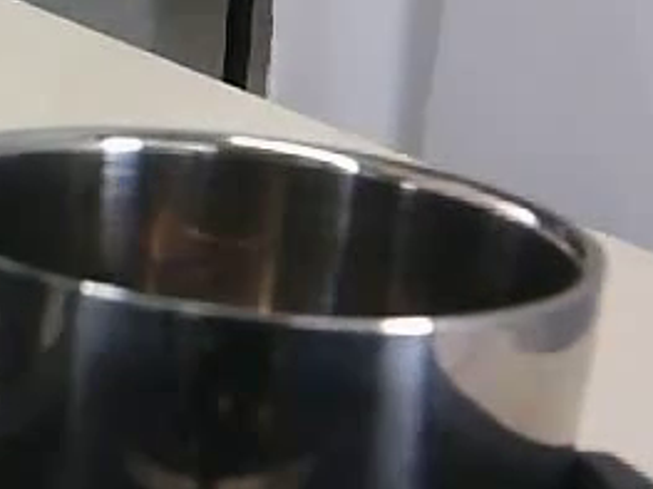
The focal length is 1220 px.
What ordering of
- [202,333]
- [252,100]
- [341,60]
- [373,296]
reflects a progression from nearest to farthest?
1. [202,333]
2. [373,296]
3. [252,100]
4. [341,60]

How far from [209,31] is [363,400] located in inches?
107.75

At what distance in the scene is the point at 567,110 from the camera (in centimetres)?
85.6

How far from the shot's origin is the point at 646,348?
1.230 ft

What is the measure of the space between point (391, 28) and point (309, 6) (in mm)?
75

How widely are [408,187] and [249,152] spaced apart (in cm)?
1.9

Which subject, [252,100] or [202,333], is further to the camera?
[252,100]

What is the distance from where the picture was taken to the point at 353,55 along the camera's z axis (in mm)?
946

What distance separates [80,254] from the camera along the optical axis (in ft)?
0.462

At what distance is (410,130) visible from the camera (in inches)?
37.77

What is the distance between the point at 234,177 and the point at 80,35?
0.453 metres

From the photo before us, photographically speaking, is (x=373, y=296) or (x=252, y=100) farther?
(x=252, y=100)

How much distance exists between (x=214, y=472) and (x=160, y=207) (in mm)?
64

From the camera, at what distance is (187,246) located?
5.84 inches

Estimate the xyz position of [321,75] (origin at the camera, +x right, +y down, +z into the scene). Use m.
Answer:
(-0.004, -0.133, 0.970)

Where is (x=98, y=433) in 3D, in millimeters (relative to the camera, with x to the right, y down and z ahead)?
(-16, 13, 86)

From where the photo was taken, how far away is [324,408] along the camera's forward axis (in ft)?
0.287

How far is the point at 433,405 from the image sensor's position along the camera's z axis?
0.301 feet

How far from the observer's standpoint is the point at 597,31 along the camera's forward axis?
825 mm

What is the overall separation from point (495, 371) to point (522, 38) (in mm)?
794

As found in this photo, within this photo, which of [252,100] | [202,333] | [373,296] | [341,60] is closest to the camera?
[202,333]

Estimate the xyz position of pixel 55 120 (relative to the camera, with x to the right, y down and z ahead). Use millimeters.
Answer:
(-110, -51, 488)

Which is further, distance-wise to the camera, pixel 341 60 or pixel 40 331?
pixel 341 60
